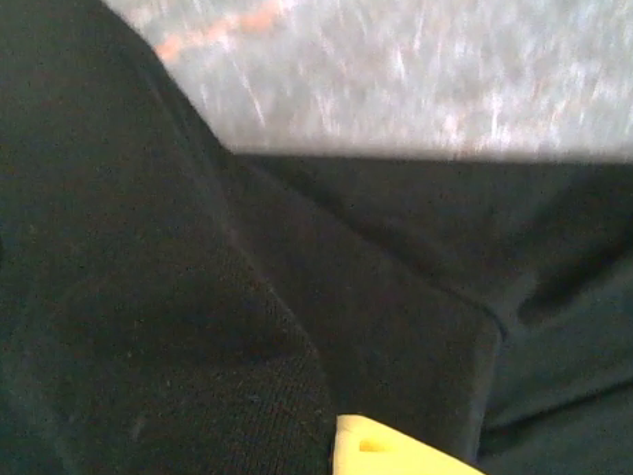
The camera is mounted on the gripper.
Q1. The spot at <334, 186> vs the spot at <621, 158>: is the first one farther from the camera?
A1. no

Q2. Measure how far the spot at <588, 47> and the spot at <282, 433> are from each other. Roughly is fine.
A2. 0.32 m

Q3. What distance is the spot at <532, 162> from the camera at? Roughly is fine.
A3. 0.30 m

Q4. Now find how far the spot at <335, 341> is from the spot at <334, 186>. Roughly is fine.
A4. 0.07 m

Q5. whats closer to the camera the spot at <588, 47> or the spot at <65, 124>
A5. the spot at <65, 124>

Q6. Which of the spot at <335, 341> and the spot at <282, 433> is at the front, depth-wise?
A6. the spot at <282, 433>

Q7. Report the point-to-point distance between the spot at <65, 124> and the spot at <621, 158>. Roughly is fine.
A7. 0.30 m

